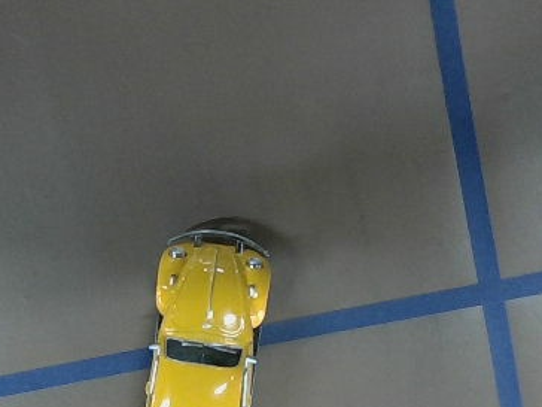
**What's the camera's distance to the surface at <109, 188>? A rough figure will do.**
302 millimetres.

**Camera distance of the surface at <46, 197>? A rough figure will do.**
302 millimetres.

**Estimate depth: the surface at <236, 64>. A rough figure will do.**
296 millimetres.

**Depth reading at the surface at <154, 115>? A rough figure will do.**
298 millimetres.

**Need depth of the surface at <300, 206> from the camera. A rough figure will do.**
303 millimetres.

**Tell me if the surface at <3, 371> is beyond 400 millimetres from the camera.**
No.

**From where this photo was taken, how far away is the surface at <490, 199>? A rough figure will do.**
303 millimetres.

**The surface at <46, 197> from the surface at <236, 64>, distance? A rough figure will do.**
101 millimetres.

